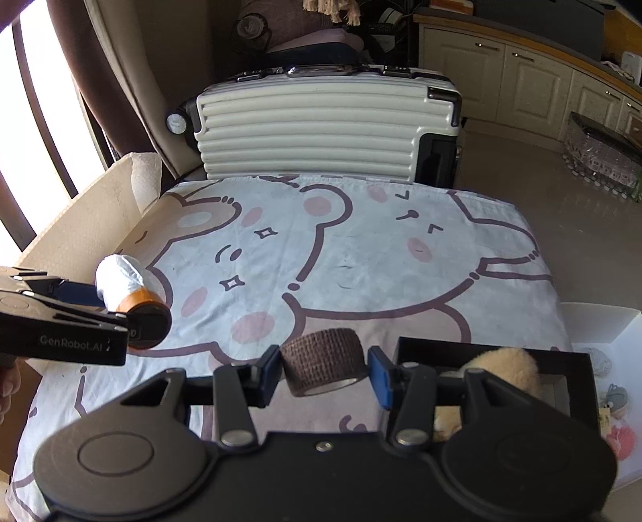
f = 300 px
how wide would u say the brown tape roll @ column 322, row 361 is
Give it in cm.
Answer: 3.6 cm.
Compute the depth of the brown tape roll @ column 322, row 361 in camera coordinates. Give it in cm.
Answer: 12.3 cm.
